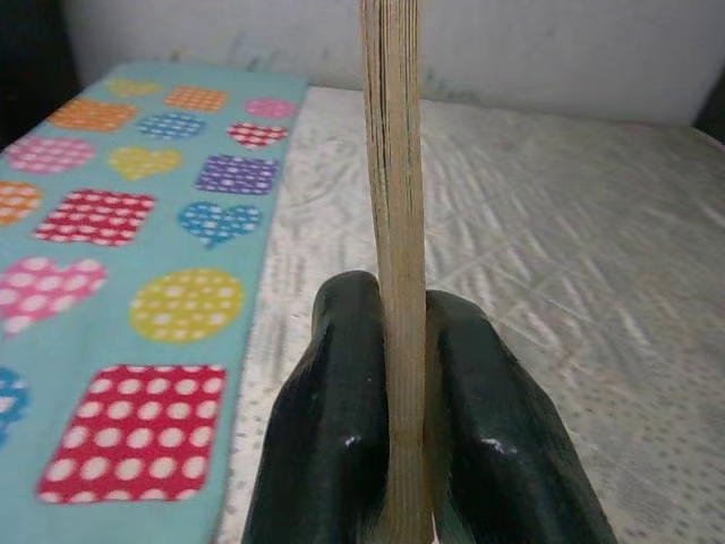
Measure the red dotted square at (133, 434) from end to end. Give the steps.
Actual size: about 13.4 cm
Opposite edges: (63, 434), (213, 436)
Apparent size = sqrt((213 - 63)^2 + (436 - 434)^2) = 150 px
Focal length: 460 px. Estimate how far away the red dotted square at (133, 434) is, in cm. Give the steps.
Depth = focal length * actual size / apparent size = 460 * 13.4 / 150 = 41.1 cm
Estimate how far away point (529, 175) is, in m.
1.005
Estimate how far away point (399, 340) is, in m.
0.077
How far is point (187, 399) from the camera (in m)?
0.466
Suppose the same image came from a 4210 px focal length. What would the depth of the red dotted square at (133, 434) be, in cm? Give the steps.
Depth = focal length * actual size / apparent size = 4210 * 13.4 / 150 = 376.1 cm
